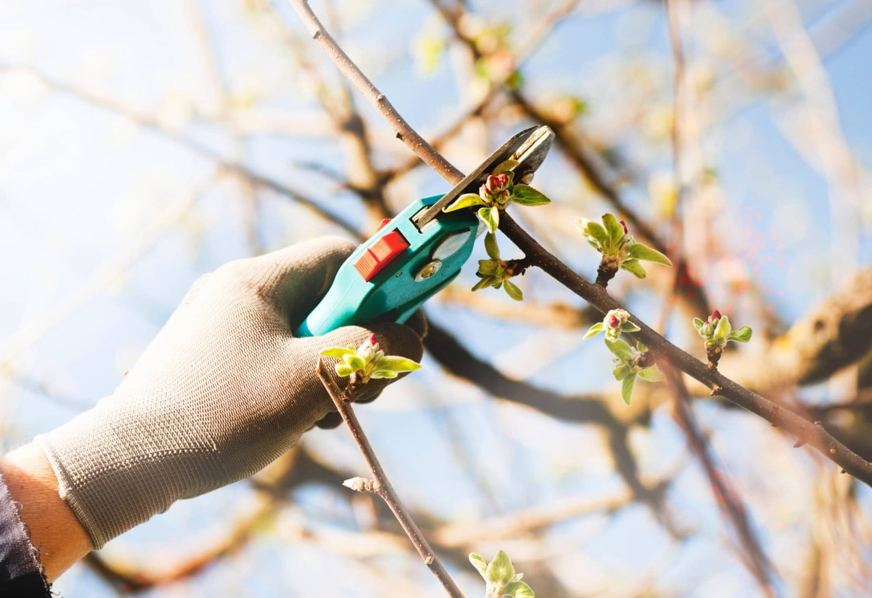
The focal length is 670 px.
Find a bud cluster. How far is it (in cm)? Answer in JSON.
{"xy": [368, 361], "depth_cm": 27.3}
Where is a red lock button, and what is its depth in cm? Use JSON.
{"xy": [381, 254], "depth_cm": 30.1}
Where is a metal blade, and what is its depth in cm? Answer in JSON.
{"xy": [509, 149], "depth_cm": 27.2}
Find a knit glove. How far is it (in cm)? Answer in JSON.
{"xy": [212, 393], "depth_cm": 31.7}
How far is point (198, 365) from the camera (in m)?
0.325
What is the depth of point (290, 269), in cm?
36.2
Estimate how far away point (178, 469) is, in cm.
30.3
